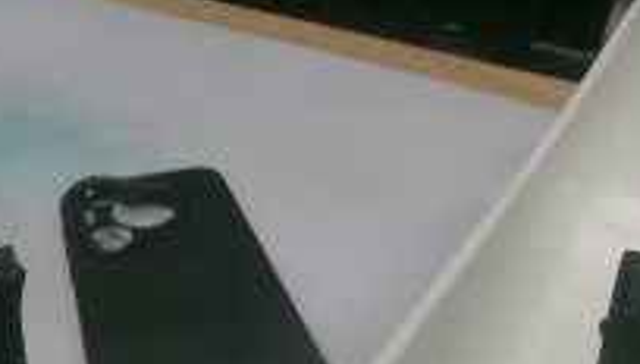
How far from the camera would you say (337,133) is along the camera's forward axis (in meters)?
0.39

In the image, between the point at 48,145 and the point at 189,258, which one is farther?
the point at 48,145

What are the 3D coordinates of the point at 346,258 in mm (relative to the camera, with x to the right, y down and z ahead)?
(10, 33, 289)

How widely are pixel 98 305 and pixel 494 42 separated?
1.80m

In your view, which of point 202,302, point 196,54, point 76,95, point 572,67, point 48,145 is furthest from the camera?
point 572,67

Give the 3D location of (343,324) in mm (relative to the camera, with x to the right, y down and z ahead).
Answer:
(8, 54, 256)

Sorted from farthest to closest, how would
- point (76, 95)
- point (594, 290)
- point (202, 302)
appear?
point (76, 95) > point (594, 290) > point (202, 302)

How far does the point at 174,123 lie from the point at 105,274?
0.15 meters

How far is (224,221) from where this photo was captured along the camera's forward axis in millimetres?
290

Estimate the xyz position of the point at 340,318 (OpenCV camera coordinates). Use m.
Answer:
(0.007, 0.052, 0.258)

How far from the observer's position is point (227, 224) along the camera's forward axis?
0.29 metres

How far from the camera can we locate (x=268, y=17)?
1.988 feet

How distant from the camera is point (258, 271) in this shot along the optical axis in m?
0.26

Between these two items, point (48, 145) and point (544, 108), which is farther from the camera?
point (544, 108)

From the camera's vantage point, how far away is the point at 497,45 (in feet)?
6.15

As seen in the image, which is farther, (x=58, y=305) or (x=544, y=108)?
(x=544, y=108)

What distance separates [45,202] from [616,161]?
0.850 feet

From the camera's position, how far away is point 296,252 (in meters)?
0.29

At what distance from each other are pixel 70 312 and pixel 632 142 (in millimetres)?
246

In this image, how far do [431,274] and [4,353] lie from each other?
22.2 cm

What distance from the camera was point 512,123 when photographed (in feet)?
1.33

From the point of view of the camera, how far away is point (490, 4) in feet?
6.30

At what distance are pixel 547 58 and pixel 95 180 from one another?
194.4 centimetres
